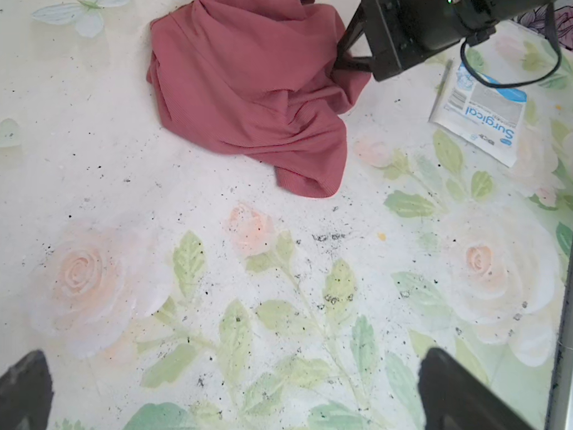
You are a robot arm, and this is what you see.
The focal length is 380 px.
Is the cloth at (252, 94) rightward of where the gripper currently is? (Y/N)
Y
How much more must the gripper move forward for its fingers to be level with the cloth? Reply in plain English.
Looks like 298 mm.
